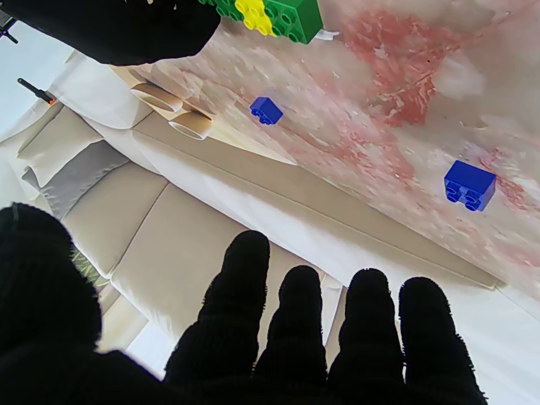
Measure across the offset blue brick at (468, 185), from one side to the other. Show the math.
Real size ≈ 2.8 cm
Edges: (463, 201), (476, 167)
Size in pixels = √((476 - 463)² + (201 - 167)²) = 36 px
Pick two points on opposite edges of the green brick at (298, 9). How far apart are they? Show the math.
Real size ≈ 3.4 cm
Edges: (269, 17), (318, 5)
Size in pixels = √((318 - 269)² + (17 - 5)²) = 50 px
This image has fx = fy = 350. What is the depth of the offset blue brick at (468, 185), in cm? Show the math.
Distance = focal length · real size / size in pixels = 350 · 2.8 / 36 = 27.2 cm
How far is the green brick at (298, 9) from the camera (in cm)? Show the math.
Distance = focal length · real size / size in pixels = 350 · 3.4 / 50 = 23.8 cm
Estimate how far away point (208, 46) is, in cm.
40.3
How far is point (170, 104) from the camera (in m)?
0.749
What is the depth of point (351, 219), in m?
0.531
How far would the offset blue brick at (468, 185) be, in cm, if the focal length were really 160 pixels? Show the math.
Distance = focal length · real size / size in pixels = 160 · 2.8 / 36 = 12.4 cm
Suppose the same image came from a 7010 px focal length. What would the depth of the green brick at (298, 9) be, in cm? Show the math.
Distance = focal length · real size / size in pixels = 7010 · 3.4 / 50 = 476.7 cm
